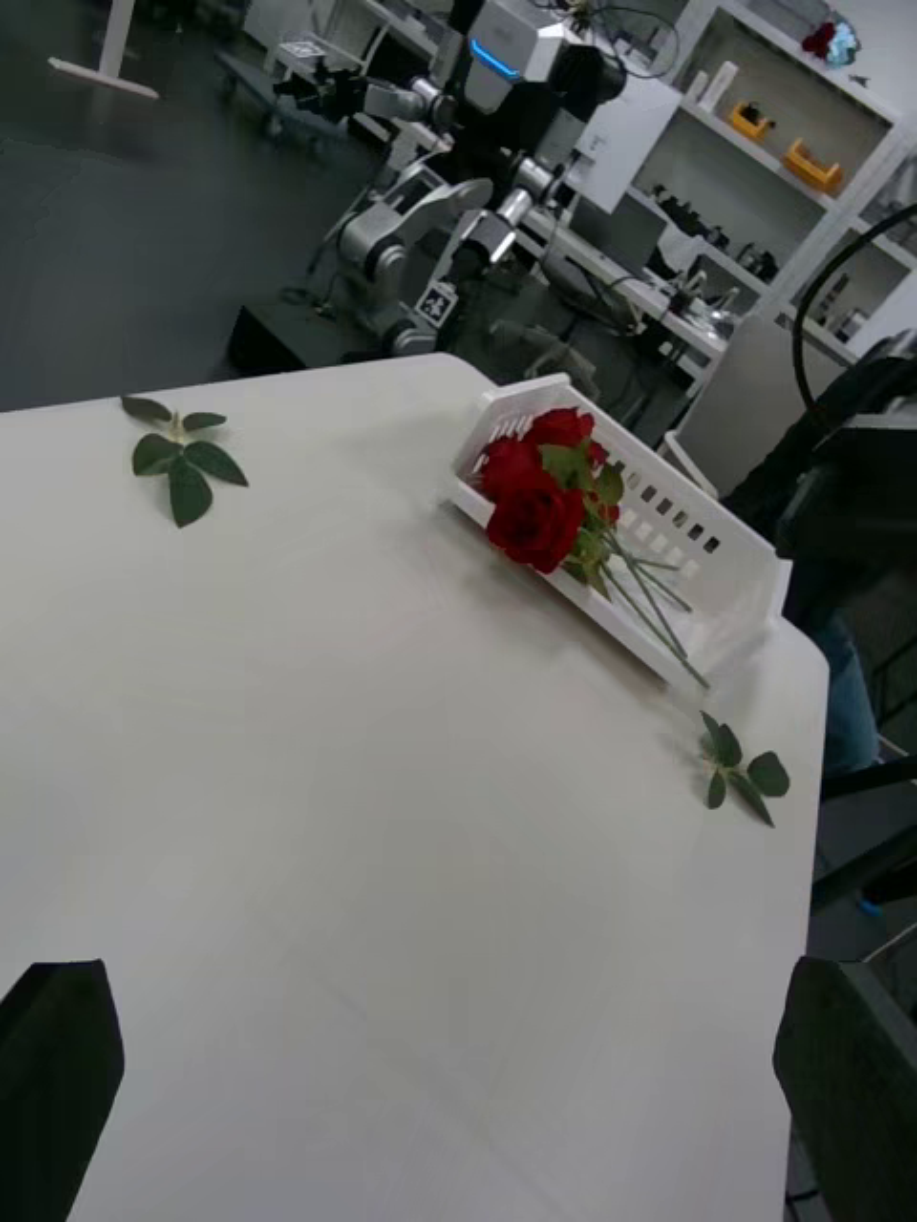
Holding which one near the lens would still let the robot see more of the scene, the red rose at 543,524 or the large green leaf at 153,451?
The large green leaf.

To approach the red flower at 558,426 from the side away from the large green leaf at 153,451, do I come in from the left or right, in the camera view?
Right.

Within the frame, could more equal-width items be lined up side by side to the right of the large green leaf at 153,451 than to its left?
Yes.

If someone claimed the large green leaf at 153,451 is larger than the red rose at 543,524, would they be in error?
Yes.

